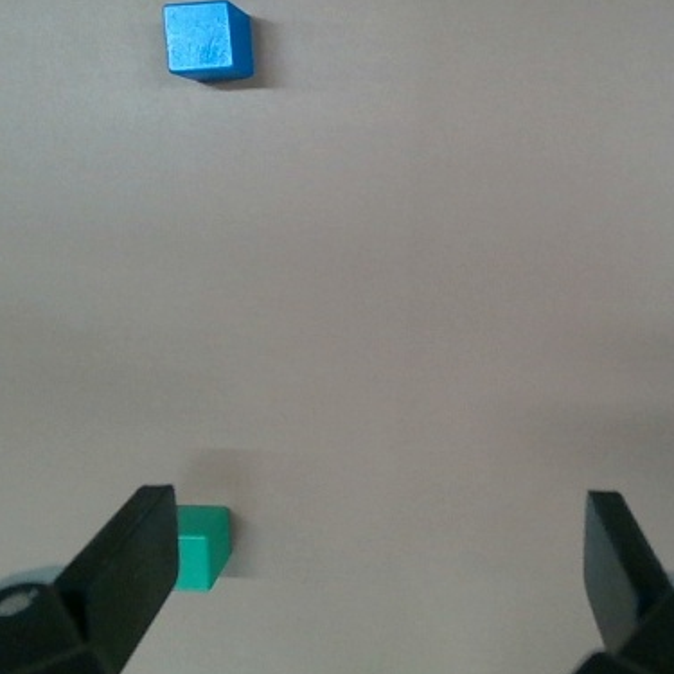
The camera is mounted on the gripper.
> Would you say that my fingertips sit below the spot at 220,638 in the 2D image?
No.
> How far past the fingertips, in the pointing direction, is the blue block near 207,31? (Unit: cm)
About 36.1cm.
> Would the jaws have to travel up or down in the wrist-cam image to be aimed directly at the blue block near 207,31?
Up.
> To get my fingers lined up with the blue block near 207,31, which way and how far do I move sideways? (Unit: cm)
14.9cm left.
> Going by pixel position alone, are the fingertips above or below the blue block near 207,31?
Below.
